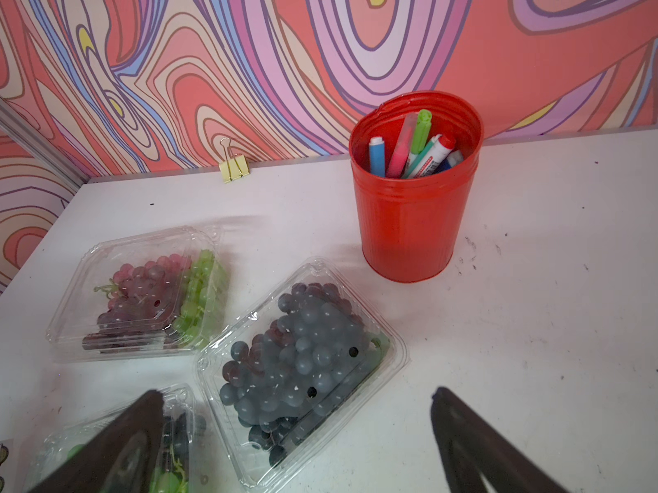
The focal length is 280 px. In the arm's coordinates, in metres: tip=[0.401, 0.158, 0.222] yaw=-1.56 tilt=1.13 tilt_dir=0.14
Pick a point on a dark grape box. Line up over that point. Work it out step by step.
Dark grape box: pixel (302, 359)
Where the gripper would land: (357, 447)
Offset right in the picture ≈ -0.036 m
Offset up in the picture ≈ 0.057 m
Picture right, in the arm's axes = (cos(yaw), sin(yaw)) = (cos(-1.56), sin(-1.56)) = (0.011, -1.000)
Picture up, in the arm's axes = (-sin(yaw), cos(yaw)) = (1.000, 0.011)
Move = offset right * picture right + offset up * picture up = -0.036 * (0.011, -1.000) + 0.057 * (1.000, 0.011) = (0.057, 0.037) m
New position = tip + move = (0.401, 0.158) + (0.057, 0.037) = (0.458, 0.195) m
Length of the move = sqrt(0.057^2 + 0.037^2) = 0.068 m
Already lined up (within 0.02 m)? 0.068 >= 0.02, so no
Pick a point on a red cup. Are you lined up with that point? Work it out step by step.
Red cup: pixel (409, 211)
Where the gripper would land: (357, 447)
Offset right in the picture ≈ 0.072 m
Offset up in the picture ≈ 0.148 m
Picture right, in the arm's axes = (cos(yaw), sin(yaw)) = (cos(-1.56), sin(-1.56)) = (0.011, -1.000)
Picture up, in the arm's axes = (-sin(yaw), cos(yaw)) = (1.000, 0.011)
Move = offset right * picture right + offset up * picture up = 0.072 * (0.011, -1.000) + 0.148 * (1.000, 0.011) = (0.149, -0.070) m
New position = tip + move = (0.401, 0.158) + (0.149, -0.070) = (0.550, 0.088) m
Length of the move = sqrt(0.149^2 + (-0.070)^2) = 0.165 m
Lined up (within 0.02 m)? 0.165 >= 0.02, so no
